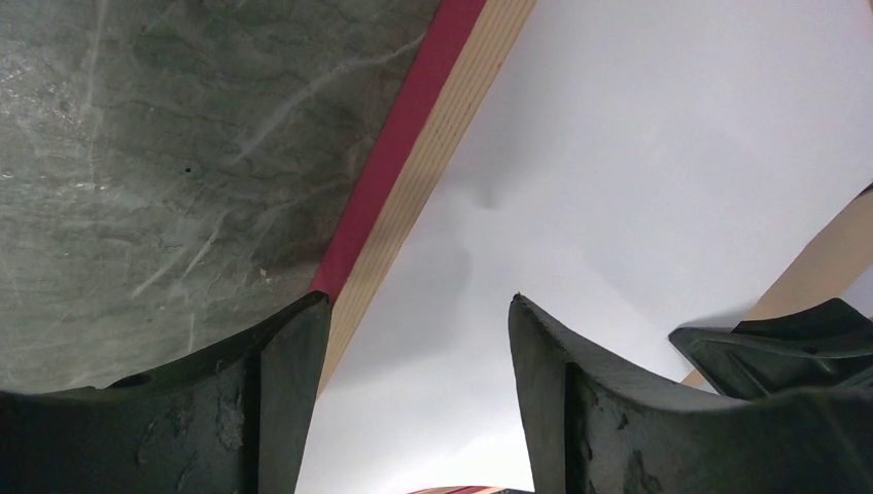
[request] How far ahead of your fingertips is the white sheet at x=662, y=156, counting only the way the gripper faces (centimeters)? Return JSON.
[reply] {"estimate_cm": 9.1}
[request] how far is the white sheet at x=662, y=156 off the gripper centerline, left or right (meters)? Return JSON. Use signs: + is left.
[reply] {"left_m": -0.116}
